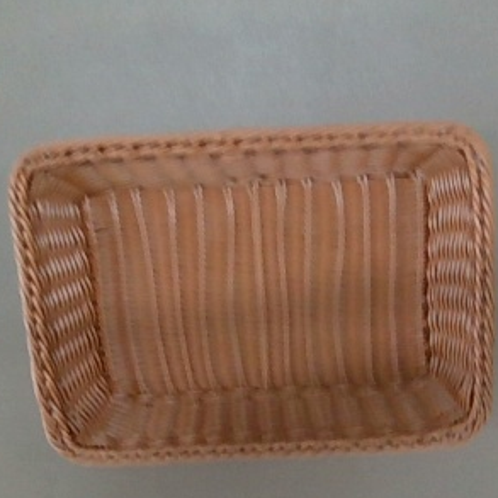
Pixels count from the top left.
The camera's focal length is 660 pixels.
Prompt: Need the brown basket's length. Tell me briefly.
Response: Looks like 13.4 inches.

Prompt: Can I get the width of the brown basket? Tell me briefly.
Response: Around 9.4 inches, I'd say.

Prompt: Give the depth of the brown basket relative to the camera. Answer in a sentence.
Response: The depth is 21.2 inches.

